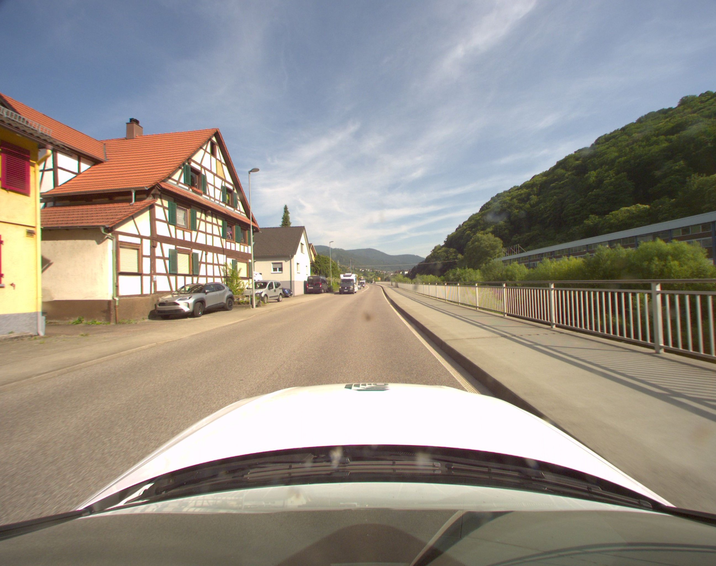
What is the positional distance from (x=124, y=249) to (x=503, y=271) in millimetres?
71894

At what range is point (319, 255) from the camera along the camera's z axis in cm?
6727

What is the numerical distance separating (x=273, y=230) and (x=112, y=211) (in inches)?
988

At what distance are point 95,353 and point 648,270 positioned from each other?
48254mm

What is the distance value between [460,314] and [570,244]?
81.9 metres

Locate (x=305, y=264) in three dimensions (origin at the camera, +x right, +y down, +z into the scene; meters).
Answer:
(-8.17, -2.39, 38.19)

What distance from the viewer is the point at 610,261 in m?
36.3

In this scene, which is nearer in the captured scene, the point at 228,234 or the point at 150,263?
the point at 150,263

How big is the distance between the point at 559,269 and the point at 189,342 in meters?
51.5

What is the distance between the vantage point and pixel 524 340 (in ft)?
18.8

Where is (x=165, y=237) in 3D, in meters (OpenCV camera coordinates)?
(-9.78, -2.13, 13.25)

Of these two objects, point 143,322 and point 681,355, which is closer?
point 681,355

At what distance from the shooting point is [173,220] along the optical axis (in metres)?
13.7

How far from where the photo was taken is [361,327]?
30.4ft

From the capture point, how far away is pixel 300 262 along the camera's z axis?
35.0 meters

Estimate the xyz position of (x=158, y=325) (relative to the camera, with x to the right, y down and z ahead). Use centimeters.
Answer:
(-769, 166, 1011)

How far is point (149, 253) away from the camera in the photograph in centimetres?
1237

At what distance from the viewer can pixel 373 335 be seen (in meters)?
7.85

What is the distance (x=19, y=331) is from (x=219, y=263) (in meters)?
10.3

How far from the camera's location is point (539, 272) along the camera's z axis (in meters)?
47.3

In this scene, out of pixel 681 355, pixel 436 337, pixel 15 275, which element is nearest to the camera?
pixel 681 355

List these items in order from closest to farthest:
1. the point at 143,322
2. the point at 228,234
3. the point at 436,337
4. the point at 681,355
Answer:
the point at 681,355 → the point at 436,337 → the point at 143,322 → the point at 228,234

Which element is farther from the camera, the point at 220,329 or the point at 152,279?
the point at 152,279
